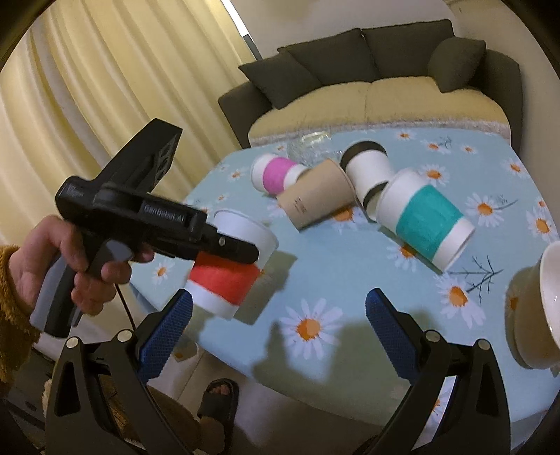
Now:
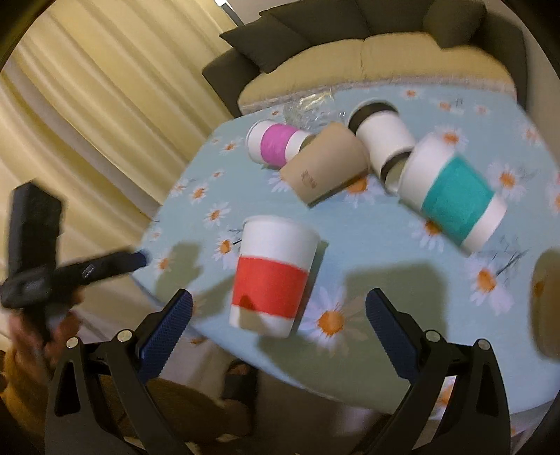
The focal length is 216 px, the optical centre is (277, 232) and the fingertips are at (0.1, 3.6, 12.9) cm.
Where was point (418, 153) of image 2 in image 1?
[393, 183]
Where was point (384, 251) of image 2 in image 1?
[361, 270]
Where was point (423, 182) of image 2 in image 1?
[396, 208]
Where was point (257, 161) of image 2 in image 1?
[259, 189]
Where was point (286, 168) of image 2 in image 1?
[282, 195]
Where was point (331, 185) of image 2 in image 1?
[321, 213]
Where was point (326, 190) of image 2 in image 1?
[315, 217]
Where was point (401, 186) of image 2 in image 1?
[378, 213]
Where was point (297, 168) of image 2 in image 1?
[291, 195]
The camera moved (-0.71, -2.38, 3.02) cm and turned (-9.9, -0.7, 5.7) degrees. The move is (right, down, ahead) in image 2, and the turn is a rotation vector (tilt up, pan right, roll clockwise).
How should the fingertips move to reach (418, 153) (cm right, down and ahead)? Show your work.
Same point in image 1: (393, 183)
Lens distortion: too large to triangulate
Depth by eye ≈ 13.7 cm
Right of the camera ≈ 11.3 cm
Down from the camera ≈ -6.3 cm
From the fingertips = (right, down, depth) - fingertips = (11.3, -6.3, 13.7) - (0.1, 3.6, 12.9) = (11.2, -9.9, 0.8) cm
Between the fingers? no
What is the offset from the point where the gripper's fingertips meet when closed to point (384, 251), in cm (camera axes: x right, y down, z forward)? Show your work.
Same point in image 1: (361, 270)
Lens distortion: small
Without the rotation = (361, 270) rotated by (9.9, 0.7, -5.7) degrees = (365, 224)
Parallax in y = 224 - 251 = -27 px
Pixels from centre = 224 - 232 = -8 px
Depth = (focal length · move down - pixels from centre · move ahead) / parallax = (216 · (-2.38) - (-8) · 3.02) / (-27) = (-514.08 - (-24.16)) / (-27) = -489.92 / (-27) = 18.1 cm
Right of the camera ≈ 9.9 cm
Down from the camera ≈ 1.8 cm
From the fingertips = (right, down, depth) - fingertips = (9.9, 1.8, 18.1) - (0.1, 3.6, 12.9) = (9.8, -1.8, 5.2) cm
Between the fingers? no
